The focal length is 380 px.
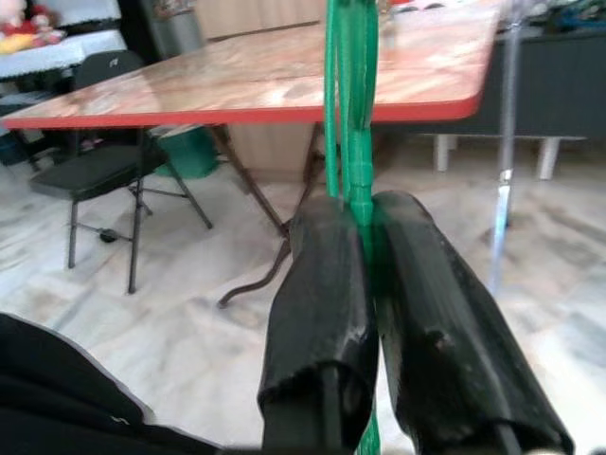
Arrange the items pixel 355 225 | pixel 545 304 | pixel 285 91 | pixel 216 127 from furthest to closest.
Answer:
1. pixel 545 304
2. pixel 216 127
3. pixel 285 91
4. pixel 355 225

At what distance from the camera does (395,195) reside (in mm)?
84

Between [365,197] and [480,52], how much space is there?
0.578m

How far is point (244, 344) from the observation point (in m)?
1.070

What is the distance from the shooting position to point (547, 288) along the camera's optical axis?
3.538 ft

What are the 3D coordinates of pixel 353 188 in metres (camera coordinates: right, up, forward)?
(0.012, 0.008, 0.089)

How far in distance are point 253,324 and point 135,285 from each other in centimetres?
51.2

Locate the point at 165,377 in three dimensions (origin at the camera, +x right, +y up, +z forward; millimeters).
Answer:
(-365, -410, 1016)

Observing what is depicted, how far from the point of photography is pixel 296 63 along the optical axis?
28.88 inches

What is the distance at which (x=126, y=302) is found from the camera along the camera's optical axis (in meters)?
1.291

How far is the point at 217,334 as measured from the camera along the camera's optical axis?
3.666 ft

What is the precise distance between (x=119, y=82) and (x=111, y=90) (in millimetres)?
46

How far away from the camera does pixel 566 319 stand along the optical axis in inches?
38.71

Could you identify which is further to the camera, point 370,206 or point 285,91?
point 285,91

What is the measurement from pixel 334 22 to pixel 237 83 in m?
0.657

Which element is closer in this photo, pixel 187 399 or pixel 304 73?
pixel 304 73

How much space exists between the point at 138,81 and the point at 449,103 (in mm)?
745

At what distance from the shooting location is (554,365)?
89.0cm

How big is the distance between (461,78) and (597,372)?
0.803 meters

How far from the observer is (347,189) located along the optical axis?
0.090 metres

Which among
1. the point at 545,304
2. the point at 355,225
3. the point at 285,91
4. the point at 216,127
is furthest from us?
the point at 545,304

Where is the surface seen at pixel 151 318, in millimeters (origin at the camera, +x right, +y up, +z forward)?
(-478, -301, 1208)
